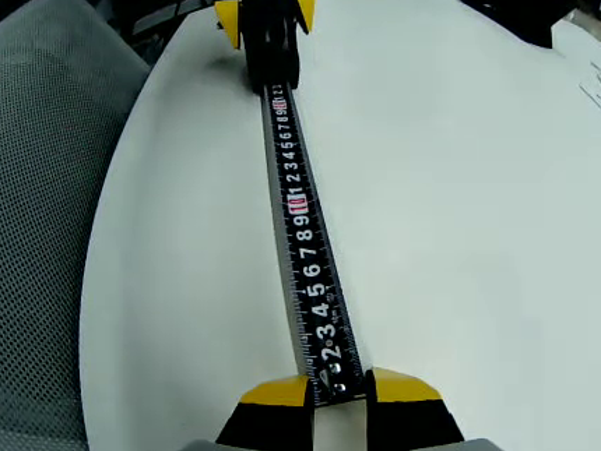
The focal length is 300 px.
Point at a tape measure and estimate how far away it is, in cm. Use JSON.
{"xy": [327, 356], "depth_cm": 12.1}
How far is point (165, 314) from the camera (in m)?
0.141
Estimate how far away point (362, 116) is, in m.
0.214
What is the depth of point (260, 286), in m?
0.150
